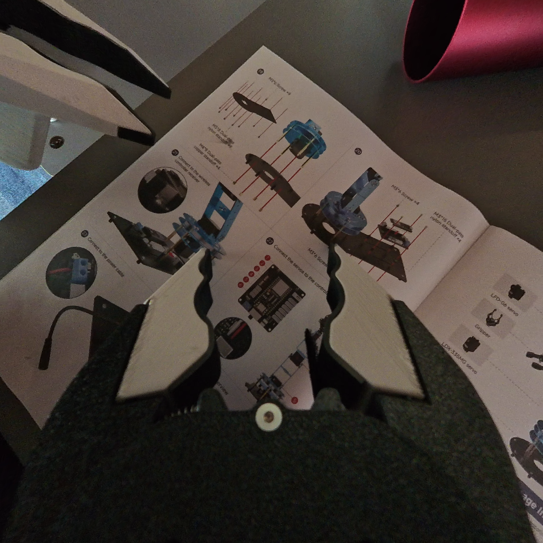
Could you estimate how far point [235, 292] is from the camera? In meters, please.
Estimated at 0.15 m.
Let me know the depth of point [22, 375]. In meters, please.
Approximately 0.14 m.
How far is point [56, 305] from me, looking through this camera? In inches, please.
I'd say 6 in.
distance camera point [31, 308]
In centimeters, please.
Close to 15 cm.
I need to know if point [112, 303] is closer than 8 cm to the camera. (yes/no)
no
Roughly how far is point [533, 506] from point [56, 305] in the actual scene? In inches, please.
Best guess: 12 in.
